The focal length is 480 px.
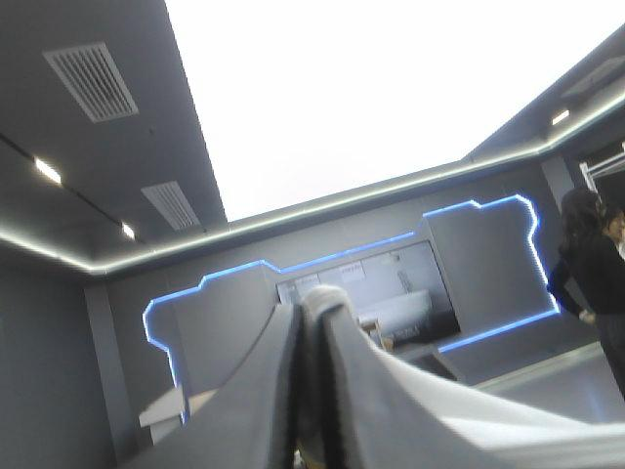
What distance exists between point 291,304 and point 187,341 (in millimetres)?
5646

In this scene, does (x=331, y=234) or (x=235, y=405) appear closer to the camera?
(x=235, y=405)

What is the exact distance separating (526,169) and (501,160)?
696 mm

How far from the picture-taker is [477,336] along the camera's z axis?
5732 millimetres

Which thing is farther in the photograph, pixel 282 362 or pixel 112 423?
pixel 112 423

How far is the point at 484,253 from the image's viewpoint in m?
6.207

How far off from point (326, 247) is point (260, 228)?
0.899m

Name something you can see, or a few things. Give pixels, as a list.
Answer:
- T-shirt (439, 410)

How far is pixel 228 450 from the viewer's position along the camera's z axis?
61mm

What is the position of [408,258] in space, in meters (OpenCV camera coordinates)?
(1.261, 0.606, 6.089)

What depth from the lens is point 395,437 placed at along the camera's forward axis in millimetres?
65

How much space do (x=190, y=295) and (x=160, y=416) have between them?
53.01 inches

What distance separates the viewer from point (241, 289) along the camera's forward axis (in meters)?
5.717

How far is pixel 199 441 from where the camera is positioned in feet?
0.209

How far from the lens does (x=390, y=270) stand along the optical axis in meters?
6.001

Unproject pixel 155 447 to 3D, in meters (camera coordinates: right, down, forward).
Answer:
(-0.019, 0.030, 0.061)

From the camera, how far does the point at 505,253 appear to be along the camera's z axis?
6.229m

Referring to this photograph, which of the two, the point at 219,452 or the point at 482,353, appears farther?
the point at 482,353
